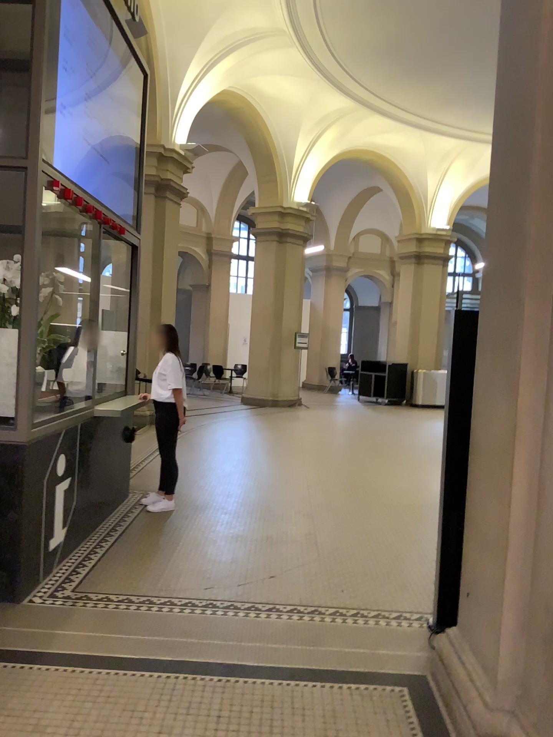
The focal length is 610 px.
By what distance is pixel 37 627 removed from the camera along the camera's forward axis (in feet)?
10.5

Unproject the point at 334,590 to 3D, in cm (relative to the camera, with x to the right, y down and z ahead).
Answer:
(36, 143, 390)

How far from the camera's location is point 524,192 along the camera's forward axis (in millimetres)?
2316

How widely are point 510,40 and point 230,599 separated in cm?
325

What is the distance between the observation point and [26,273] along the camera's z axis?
347cm

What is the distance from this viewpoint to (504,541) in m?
2.37

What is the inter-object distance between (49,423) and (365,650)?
2.27 metres

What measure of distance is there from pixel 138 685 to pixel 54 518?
153cm

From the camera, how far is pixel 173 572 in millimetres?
4027

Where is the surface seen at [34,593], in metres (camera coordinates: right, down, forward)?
(-1.41, 1.32, 3.56)

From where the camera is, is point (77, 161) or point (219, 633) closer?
point (219, 633)

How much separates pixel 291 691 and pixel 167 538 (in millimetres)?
2106

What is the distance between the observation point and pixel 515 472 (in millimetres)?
2312

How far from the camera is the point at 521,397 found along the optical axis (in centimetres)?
231

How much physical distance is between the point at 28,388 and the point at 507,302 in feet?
8.51

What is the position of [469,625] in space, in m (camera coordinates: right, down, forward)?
(0.84, 1.13, 2.67)

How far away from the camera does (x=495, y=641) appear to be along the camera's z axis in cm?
245

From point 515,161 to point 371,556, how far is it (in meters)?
3.08

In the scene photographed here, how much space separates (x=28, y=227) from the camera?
11.2 ft
